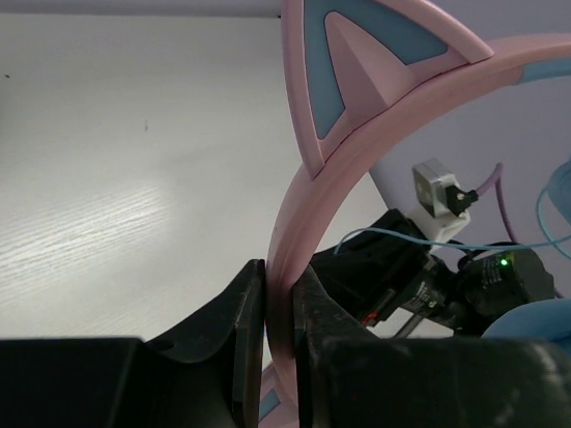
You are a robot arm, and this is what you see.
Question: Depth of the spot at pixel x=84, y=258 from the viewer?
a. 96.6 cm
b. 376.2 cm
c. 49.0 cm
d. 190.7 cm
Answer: c.

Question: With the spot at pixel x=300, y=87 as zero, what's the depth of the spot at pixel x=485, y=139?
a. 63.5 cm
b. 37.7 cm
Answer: a.

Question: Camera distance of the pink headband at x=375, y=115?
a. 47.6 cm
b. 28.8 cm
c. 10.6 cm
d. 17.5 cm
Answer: c.

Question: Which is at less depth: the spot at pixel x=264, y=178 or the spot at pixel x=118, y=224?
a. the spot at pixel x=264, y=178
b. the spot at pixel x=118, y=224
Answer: b.

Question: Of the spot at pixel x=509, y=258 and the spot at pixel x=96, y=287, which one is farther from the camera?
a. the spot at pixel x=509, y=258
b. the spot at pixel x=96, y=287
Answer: b.

